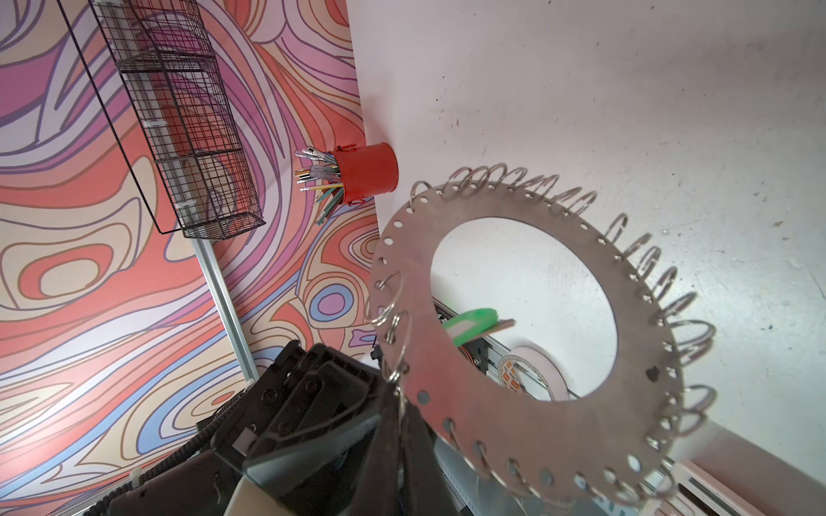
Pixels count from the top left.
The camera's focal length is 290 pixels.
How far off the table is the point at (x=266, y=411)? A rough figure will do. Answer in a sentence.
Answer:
It's 304 mm up.
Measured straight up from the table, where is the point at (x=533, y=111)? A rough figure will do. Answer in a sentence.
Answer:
Its height is 0 mm.
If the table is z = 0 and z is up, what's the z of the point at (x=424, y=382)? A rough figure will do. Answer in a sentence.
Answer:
It's 246 mm up.
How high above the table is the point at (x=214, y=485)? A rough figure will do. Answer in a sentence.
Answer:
Its height is 346 mm.
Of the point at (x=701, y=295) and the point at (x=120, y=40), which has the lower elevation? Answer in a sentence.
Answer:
It's the point at (x=701, y=295).
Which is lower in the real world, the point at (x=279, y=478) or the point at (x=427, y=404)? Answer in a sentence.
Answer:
The point at (x=427, y=404) is lower.
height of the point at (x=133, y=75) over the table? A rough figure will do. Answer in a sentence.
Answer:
Its height is 370 mm.
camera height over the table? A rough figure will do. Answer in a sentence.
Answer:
The camera is at 287 mm.
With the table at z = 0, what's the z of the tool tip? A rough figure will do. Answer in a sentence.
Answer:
The drop is 262 mm.
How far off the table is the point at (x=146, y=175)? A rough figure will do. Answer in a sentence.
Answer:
Its height is 409 mm.
